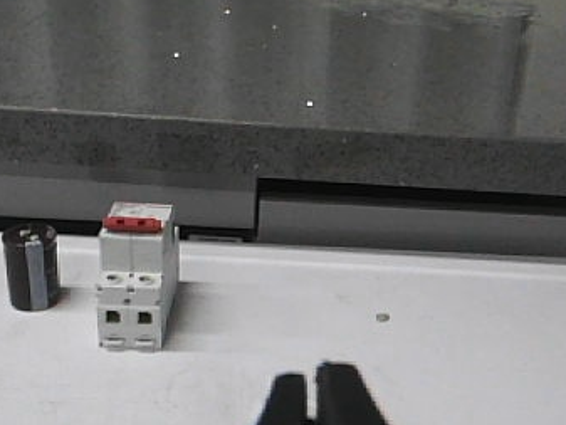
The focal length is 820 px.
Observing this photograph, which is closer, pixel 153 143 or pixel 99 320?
pixel 99 320

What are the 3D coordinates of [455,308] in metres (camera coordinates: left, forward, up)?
(-0.111, 0.528, -0.061)

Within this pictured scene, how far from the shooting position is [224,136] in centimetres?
56.0

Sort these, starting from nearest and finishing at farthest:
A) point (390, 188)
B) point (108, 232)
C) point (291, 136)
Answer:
point (108, 232), point (291, 136), point (390, 188)

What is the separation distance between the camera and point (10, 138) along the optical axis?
0.566 m

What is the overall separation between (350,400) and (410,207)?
19.41 inches

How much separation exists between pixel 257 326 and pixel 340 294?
0.219 ft

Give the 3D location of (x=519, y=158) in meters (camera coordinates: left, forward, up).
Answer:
(-0.162, 0.561, 0.037)

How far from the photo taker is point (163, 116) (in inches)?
22.06

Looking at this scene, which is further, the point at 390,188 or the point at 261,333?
the point at 390,188

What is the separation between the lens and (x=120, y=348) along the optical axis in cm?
47.0

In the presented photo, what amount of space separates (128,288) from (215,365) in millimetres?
65

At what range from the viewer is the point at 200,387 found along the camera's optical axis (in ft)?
1.457

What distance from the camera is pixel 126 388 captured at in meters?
0.440

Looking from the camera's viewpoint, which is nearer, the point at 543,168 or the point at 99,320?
the point at 99,320

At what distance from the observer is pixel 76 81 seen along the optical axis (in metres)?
0.623

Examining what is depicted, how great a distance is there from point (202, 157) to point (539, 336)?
249 mm

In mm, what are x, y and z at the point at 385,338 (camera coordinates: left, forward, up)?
(-61, 493, -75)

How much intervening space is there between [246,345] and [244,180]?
0.137m

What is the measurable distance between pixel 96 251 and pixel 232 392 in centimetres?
18.0

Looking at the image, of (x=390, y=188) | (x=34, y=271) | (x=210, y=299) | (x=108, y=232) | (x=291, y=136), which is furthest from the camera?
(x=390, y=188)

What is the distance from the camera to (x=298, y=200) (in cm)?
58.4

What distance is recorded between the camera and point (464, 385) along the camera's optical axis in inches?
17.94
